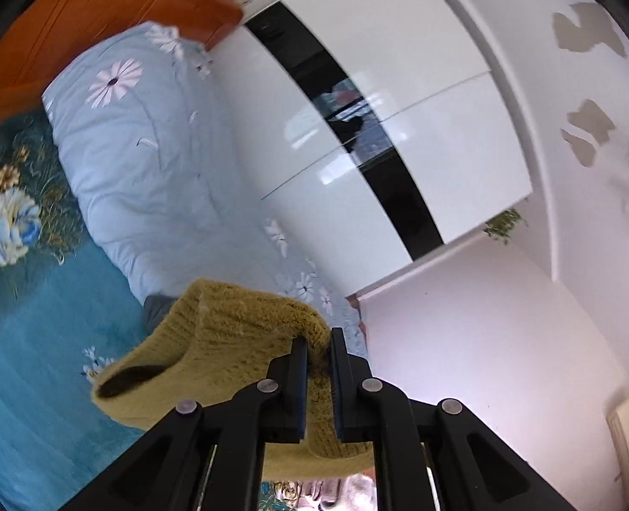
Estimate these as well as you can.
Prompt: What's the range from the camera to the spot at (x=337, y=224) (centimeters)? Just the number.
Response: 172.4

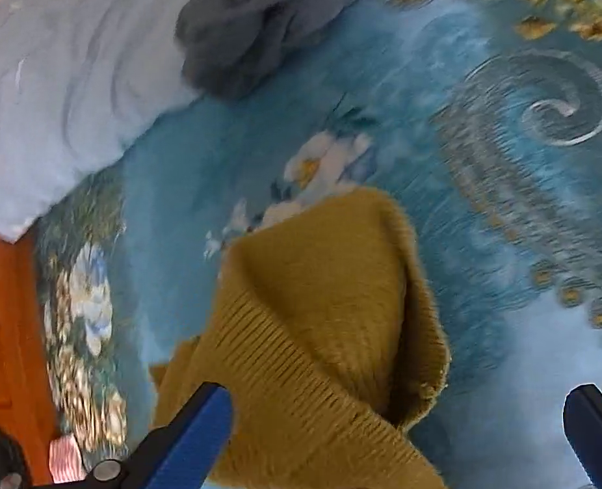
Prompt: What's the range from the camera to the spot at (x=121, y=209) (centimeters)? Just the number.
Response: 58.8

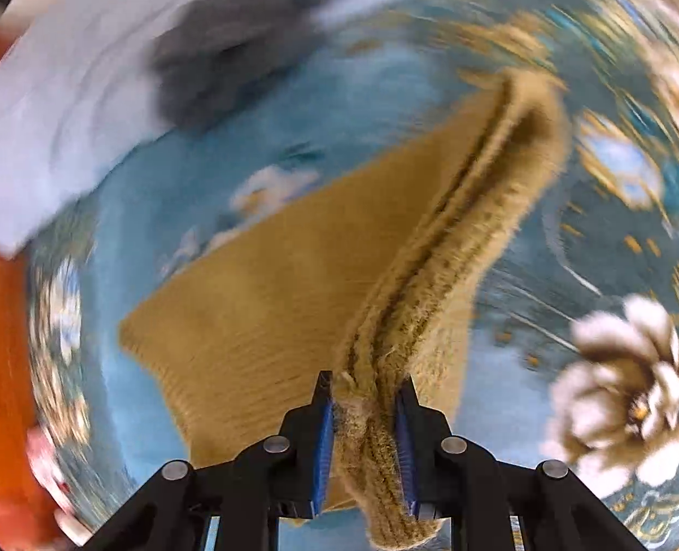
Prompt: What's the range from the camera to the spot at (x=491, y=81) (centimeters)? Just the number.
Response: 26.5

